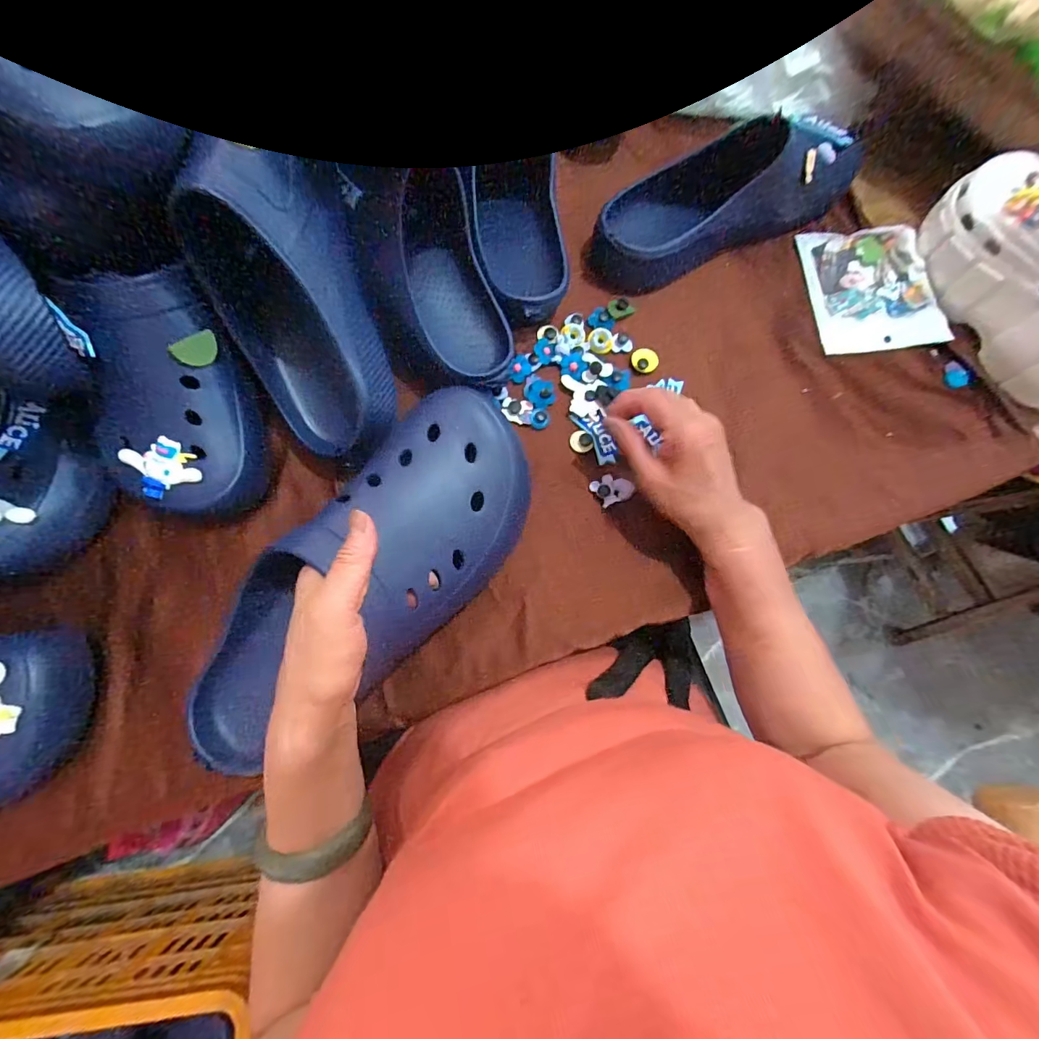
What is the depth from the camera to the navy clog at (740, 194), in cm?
44.6
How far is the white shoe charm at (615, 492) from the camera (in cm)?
39.8
